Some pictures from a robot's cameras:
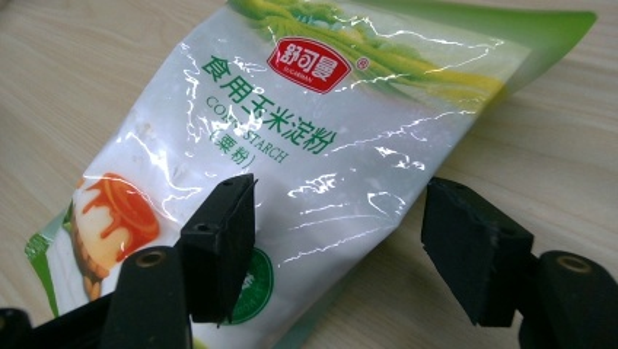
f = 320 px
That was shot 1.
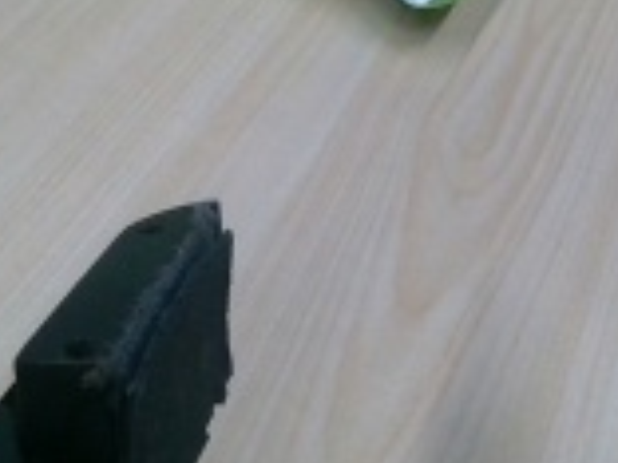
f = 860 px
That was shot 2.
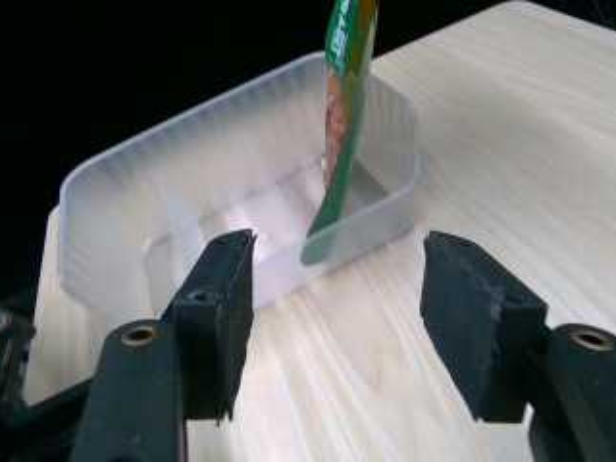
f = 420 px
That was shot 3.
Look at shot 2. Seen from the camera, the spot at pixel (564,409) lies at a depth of 17 cm.
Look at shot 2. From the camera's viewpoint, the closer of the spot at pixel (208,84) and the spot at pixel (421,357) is the spot at pixel (421,357).
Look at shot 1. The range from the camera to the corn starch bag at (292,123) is 12 cm.
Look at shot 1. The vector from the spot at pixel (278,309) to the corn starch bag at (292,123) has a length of 7 cm.
